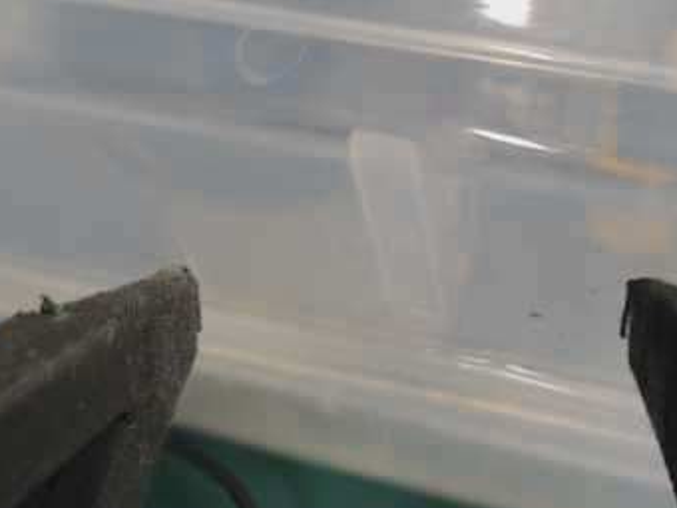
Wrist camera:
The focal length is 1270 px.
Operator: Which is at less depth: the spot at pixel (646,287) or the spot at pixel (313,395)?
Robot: the spot at pixel (646,287)
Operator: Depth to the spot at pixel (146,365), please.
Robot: 14.4 centimetres
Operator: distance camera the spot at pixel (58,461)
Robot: 12.0 centimetres
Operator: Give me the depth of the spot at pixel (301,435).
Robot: 26.2 centimetres
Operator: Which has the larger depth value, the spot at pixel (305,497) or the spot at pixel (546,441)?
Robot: the spot at pixel (305,497)
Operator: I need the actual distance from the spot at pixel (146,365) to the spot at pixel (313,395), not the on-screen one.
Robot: 8.4 centimetres
